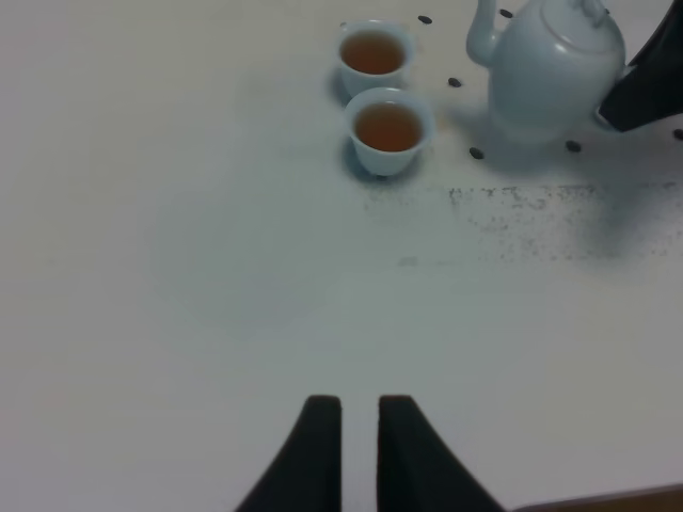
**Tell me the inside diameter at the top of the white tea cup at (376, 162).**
About 52 mm

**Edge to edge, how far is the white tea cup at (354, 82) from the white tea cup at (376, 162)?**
About 17 mm

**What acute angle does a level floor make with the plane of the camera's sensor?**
About 34°

